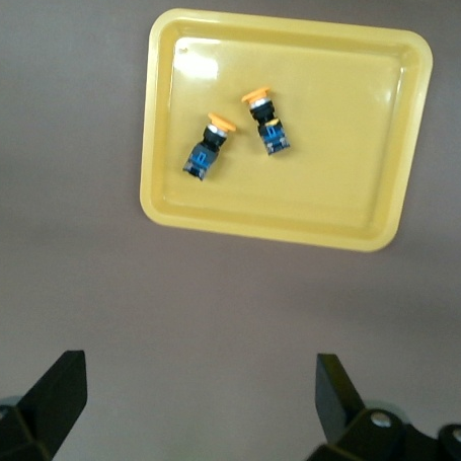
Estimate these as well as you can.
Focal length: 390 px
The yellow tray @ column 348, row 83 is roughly 334 millimeters across.
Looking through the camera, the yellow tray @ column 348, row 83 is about 487 millimeters away.
